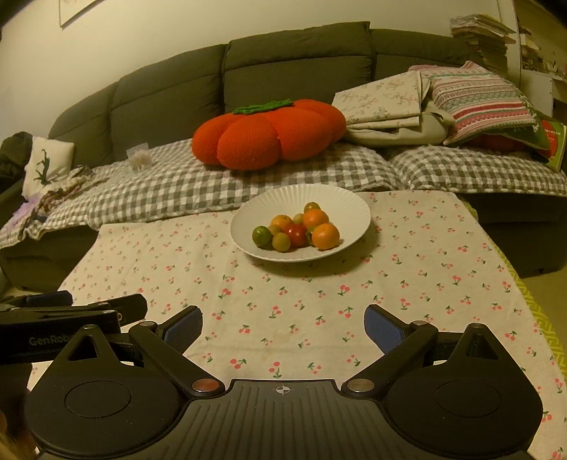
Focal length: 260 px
Question: Estimate how far the white ribbed plate located at (340, 202) lies from the cherry-print tablecloth located at (425, 269) in the physical scene. (Unit: centimetres) Number only.
Answer: 18.1

Question: What distance is the red fruit located at (296, 234) from the camera at, in centimetres? Number only.
Answer: 37.2

Question: How much more distant than the orange pumpkin cushion located at (269, 134) is the dark green sofa located at (291, 53), in centimetres? Number only.
Answer: 33.4

Question: Next: the white ribbed plate located at (340, 202) or the grey checked blanket located at (177, 177), which is closer to the camera?
Answer: white ribbed plate

Question: Kindly provide the distance between the orange pumpkin cushion located at (269, 134) and the grey checked blanket located at (177, 177). (Unit: centimetres) Number only.
Answer: 23.6

Question: Depth-wise, which is further back, the spot at pixel (410, 235) or the spot at pixel (403, 307)?
Answer: spot at pixel (410, 235)

